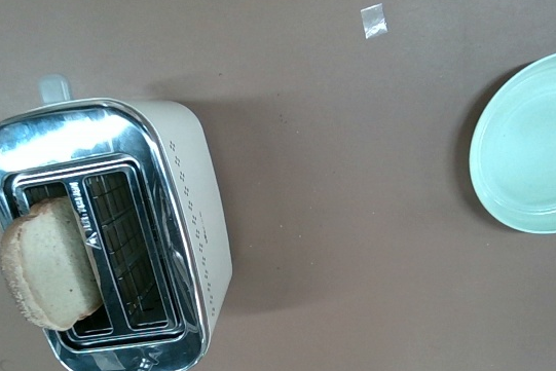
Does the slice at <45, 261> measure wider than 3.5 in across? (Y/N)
N

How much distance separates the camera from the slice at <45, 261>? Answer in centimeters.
Roughly 31.1 cm.

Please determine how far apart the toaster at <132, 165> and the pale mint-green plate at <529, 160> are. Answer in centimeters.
Best guess: 44.1 cm.

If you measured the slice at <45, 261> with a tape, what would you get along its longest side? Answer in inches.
Roughly 3.8 in at its longest.

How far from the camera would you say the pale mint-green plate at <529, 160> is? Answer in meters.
The pale mint-green plate at <529, 160> sits about 0.461 m away.

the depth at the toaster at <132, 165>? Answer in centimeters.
About 30.4 cm.

